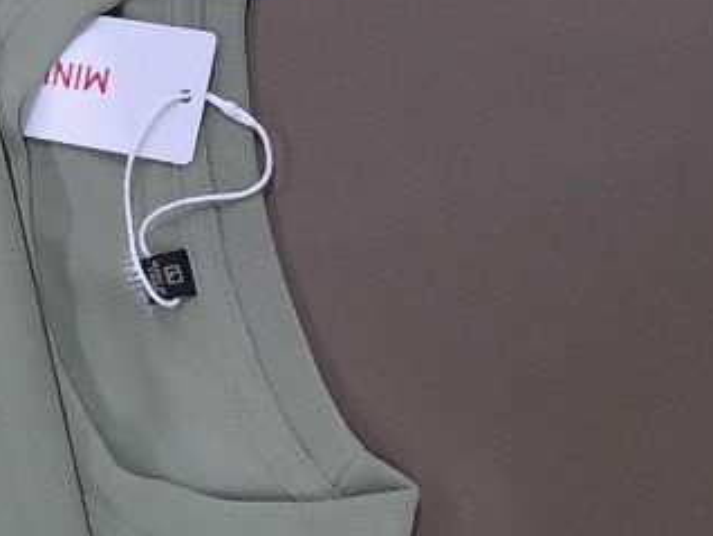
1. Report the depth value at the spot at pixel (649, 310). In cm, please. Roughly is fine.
roughly 27 centimetres
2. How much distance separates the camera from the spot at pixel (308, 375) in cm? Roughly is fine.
roughly 29 centimetres
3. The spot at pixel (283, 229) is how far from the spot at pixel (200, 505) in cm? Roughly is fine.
roughly 8 centimetres
